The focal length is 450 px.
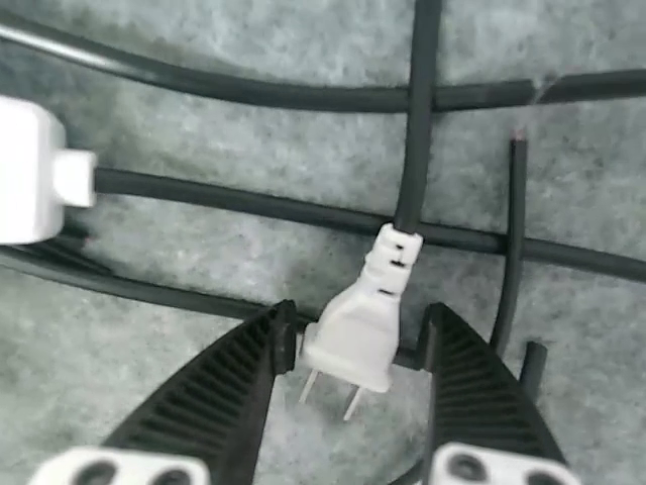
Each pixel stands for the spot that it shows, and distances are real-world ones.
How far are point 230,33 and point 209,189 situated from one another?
3.3 cm

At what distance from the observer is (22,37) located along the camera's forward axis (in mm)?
87

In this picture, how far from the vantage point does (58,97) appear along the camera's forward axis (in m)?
0.098

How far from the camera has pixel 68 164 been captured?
3.63 inches

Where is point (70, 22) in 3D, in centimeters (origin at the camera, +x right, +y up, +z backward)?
(-5.3, 4.5, -9.2)

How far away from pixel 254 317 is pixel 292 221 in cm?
2.5

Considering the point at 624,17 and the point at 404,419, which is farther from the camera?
the point at 404,419

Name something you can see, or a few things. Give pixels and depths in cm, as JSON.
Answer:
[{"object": "white two-prong plug", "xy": [353, 345], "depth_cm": 10.6}, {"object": "grey worktop", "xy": [203, 212], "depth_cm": 10.7}]

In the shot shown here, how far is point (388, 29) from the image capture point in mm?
94

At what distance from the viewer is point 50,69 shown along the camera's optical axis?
9.6 cm

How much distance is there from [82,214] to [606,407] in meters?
0.148

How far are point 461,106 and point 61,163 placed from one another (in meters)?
0.083

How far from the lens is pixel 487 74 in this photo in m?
0.097

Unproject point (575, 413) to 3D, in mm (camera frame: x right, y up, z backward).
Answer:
(69, -48, -130)

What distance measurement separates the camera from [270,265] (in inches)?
4.42

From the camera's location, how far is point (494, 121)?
0.331 ft

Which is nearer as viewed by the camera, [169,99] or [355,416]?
[169,99]
